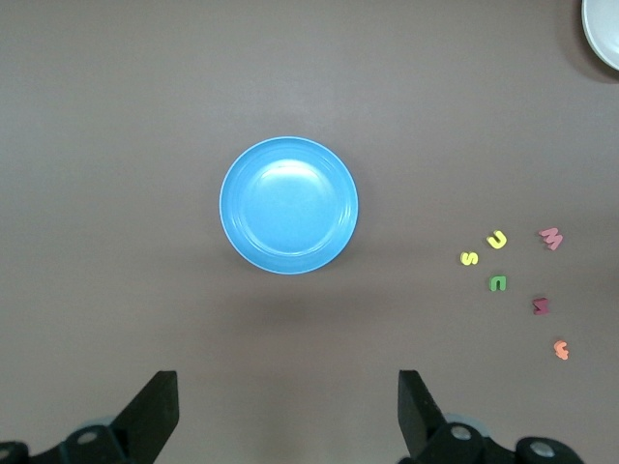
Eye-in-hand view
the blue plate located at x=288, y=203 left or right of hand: left
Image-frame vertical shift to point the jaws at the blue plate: up
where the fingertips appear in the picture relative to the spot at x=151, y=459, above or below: above
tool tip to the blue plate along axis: 399 millimeters
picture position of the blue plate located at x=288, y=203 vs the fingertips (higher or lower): higher
